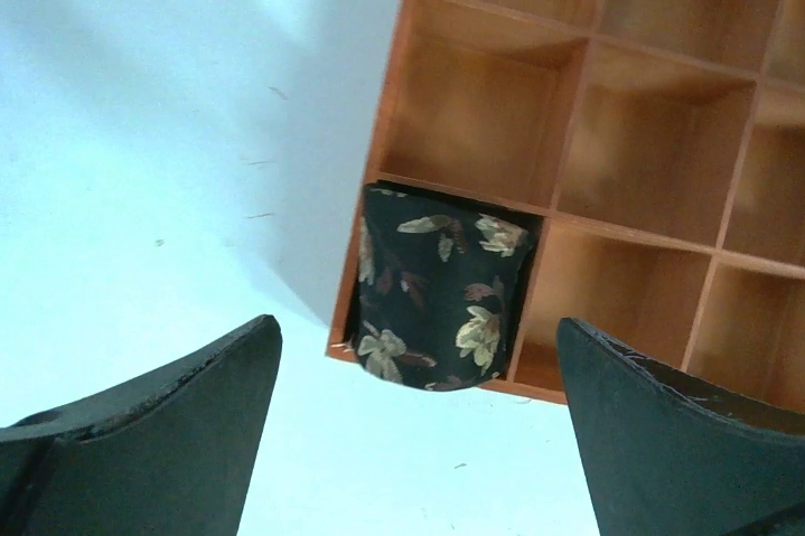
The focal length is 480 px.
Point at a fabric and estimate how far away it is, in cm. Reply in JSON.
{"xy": [443, 254], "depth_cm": 17.9}
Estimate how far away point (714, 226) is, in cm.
23.5
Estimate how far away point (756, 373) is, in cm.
28.5
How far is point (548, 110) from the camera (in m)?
0.268
